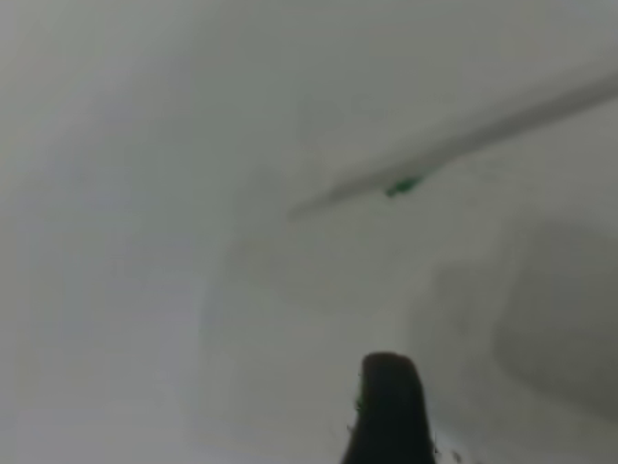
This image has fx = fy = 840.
Between the spot at (364, 112) and the spot at (560, 25), the object deeper in the scene is the spot at (364, 112).
In this image, the depth of the spot at (501, 43) is roughly 213 mm.
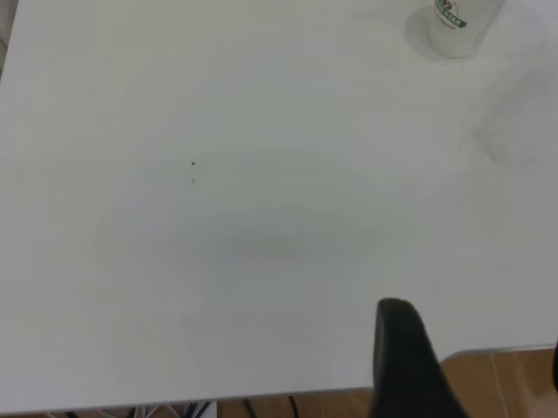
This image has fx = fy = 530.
Between the spot at (42, 111) and the spot at (180, 259), the object deeper in the scene is the spot at (42, 111).
In this image, the depth of the spot at (148, 325) is roughly 482 mm.
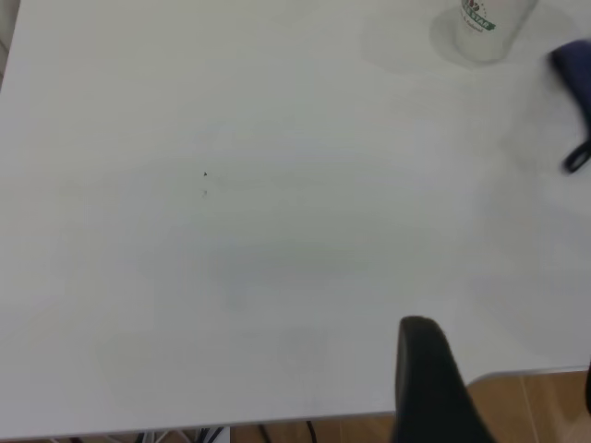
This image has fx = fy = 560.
Between the spot at (148, 221) and the spot at (182, 30), the object deeper in the scene is the spot at (182, 30).
In this image, the depth of the spot at (269, 41) is roughly 624 mm.
